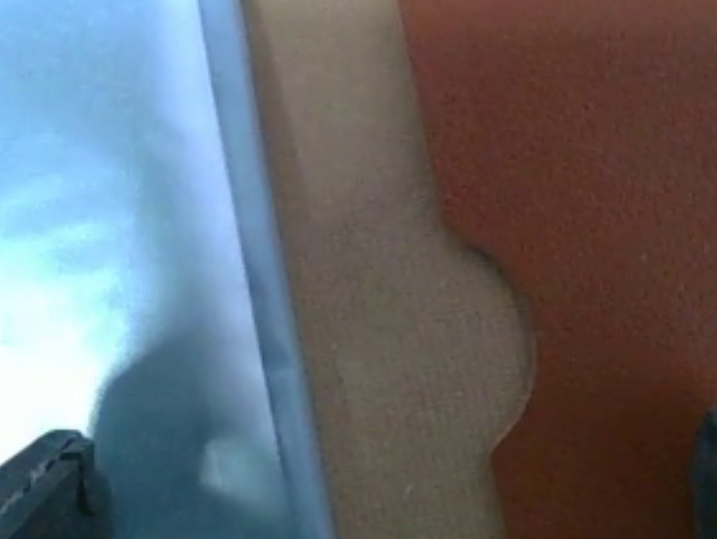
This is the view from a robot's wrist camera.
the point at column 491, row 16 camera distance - 10 cm
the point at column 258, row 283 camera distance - 10 cm
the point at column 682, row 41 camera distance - 9 cm
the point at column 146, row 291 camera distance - 10 cm
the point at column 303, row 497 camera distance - 10 cm
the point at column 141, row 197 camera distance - 10 cm
